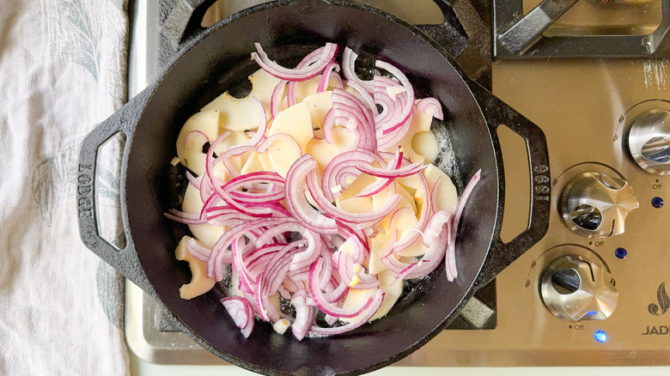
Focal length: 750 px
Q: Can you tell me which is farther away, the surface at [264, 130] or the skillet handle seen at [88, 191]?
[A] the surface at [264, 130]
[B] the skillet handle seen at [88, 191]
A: [A]
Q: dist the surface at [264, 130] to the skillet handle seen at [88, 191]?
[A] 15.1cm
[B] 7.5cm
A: [A]
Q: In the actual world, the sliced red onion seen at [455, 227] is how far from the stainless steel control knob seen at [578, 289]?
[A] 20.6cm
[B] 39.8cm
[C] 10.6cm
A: [C]
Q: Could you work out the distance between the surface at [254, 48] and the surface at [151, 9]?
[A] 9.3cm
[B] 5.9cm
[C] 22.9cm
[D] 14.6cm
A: [A]
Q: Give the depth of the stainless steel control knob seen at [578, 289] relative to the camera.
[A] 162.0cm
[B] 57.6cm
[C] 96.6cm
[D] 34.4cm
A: [B]
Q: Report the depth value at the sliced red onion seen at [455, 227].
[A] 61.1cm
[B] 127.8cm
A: [A]
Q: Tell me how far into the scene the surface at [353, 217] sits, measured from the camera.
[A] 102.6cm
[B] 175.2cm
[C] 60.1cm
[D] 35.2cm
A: [C]
